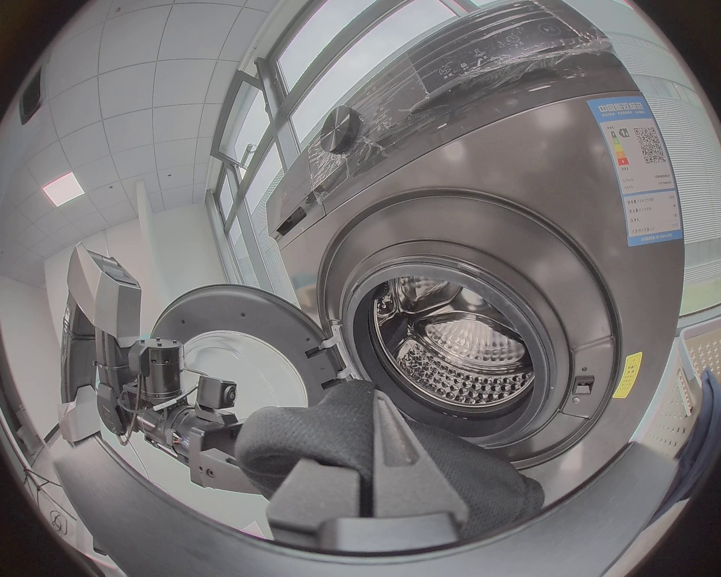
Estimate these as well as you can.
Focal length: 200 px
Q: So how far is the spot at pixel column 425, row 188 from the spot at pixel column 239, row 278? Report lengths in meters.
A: 3.971
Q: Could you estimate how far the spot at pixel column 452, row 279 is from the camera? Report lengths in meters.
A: 0.183
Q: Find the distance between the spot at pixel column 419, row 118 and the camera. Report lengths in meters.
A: 0.133
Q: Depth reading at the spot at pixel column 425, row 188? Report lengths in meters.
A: 0.165
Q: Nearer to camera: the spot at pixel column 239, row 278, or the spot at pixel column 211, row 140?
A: spot at pixel column 211, row 140
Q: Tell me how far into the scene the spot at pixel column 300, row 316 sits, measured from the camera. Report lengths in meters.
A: 0.352
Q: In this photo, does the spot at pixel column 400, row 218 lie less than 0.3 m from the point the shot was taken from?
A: yes
